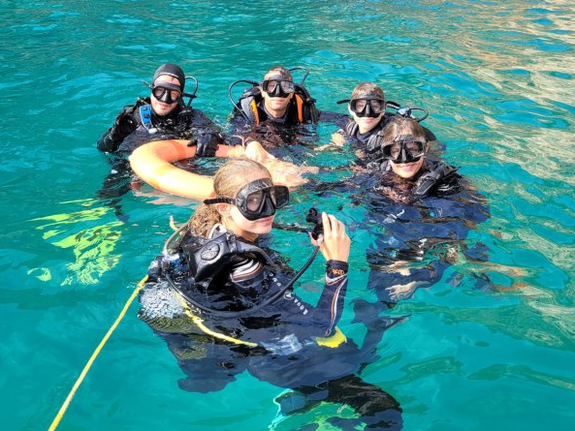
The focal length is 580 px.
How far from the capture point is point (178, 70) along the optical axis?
19.4ft

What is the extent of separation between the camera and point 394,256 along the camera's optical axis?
14.1ft

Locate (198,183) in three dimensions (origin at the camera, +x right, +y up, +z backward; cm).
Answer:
(-73, 26, -476)

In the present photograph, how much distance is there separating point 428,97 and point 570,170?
8.05 feet

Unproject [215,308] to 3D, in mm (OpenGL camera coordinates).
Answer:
(-369, -479, -3001)

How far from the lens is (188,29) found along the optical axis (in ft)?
35.6

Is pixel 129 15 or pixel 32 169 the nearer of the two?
pixel 32 169

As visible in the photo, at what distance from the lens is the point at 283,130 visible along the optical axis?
644 cm

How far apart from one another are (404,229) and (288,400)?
6.17 ft

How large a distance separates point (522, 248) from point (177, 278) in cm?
273

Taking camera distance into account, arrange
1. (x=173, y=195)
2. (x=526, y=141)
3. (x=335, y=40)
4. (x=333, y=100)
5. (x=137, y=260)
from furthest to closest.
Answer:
(x=335, y=40) > (x=333, y=100) > (x=526, y=141) > (x=173, y=195) > (x=137, y=260)

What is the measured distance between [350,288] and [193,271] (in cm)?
152

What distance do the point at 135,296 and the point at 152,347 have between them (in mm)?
547

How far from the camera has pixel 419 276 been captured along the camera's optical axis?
407 centimetres

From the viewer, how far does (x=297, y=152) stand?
6153mm

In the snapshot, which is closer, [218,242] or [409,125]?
[218,242]

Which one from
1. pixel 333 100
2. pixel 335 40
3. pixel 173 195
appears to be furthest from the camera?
pixel 335 40

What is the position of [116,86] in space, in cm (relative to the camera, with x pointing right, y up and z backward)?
(-235, 177, -799)

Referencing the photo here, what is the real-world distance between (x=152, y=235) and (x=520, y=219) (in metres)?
3.01

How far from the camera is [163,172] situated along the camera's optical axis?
4888mm

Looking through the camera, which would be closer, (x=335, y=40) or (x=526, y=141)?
(x=526, y=141)

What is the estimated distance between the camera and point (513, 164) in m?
5.82

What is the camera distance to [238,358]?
10.00ft
